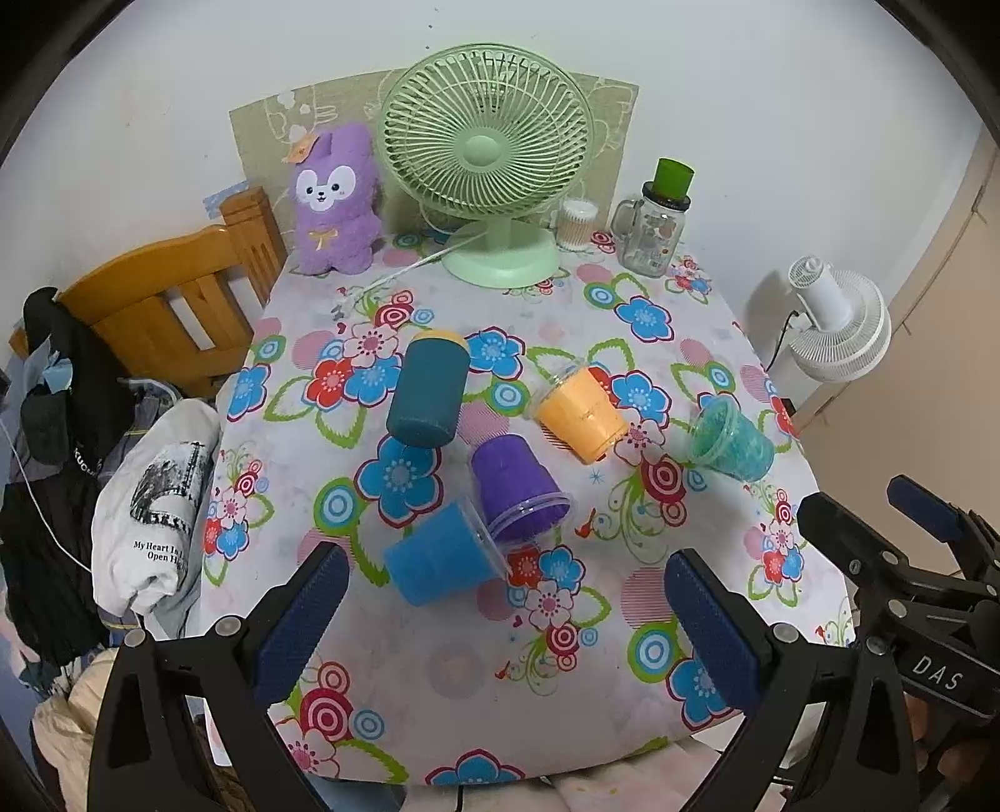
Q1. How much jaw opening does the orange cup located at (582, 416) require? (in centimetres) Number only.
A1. 7.2

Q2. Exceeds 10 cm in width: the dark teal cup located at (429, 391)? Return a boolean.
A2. False

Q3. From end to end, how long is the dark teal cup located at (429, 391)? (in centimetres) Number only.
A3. 11.8

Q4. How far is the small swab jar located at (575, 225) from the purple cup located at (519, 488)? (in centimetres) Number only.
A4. 43.9

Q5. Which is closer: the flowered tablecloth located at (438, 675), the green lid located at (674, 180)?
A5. flowered tablecloth

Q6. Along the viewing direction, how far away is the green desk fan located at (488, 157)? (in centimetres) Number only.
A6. 29.4

